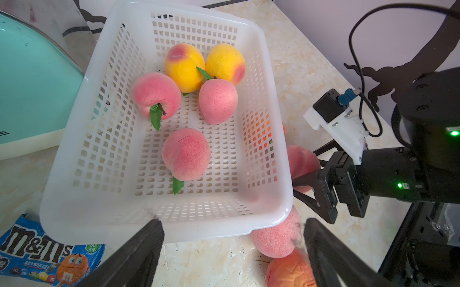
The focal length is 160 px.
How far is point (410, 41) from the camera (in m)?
0.415
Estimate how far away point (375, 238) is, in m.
0.323
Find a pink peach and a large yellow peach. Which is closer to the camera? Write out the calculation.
Pink peach: at (155, 89), depth ≈ 24.4 cm
Large yellow peach: at (226, 64), depth ≈ 29.9 cm
Compare the depths: 24.4 < 29.9
Closer: pink peach
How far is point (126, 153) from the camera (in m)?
0.254
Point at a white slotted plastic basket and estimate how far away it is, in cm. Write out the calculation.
Location: (109, 186)
Edge pixels: (66, 127), (279, 111)
Size in the image = √((279 − 66)² + (127 − 111)²) = 214 px
Physical size ≈ 26.6 cm
Depth = focal length × physical size ÷ size in the image = 160 × 26.6 ÷ 214 = 19.9 cm
